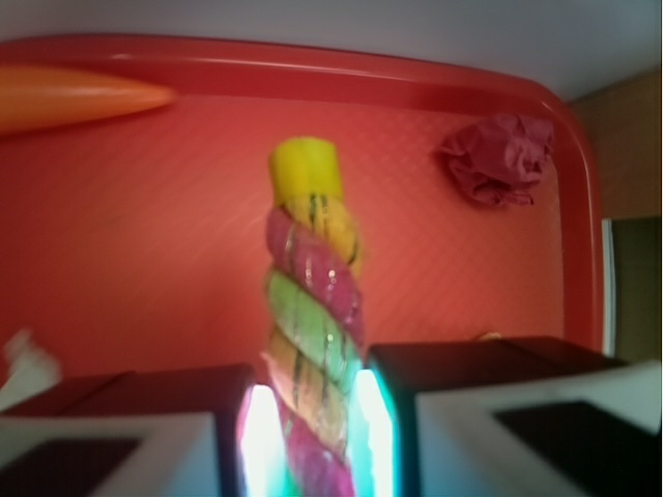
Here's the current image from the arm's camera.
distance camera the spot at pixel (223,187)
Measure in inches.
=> roughly 5.9 in
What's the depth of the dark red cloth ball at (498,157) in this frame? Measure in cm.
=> roughly 14.4 cm
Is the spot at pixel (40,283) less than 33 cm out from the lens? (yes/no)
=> yes
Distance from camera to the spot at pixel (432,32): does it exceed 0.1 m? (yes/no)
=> yes
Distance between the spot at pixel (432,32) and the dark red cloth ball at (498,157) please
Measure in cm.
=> roughly 6.1 cm
